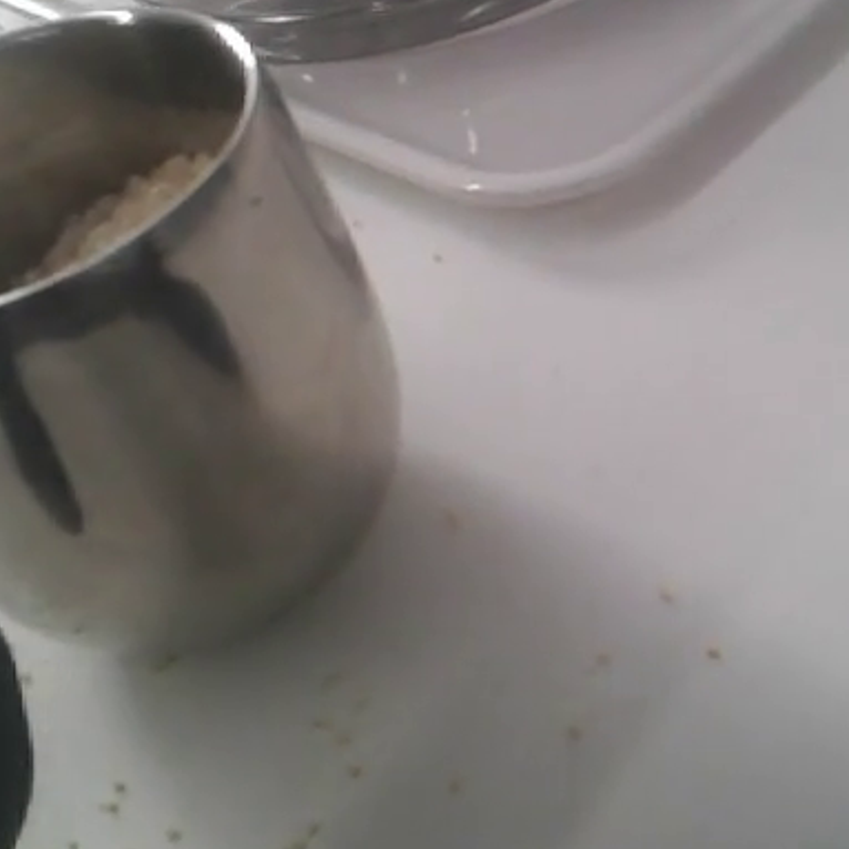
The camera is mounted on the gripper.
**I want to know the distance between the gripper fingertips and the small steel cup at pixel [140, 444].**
About 4.6 cm.

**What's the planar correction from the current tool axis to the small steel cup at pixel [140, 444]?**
3.5 cm left and 2.1 cm up.

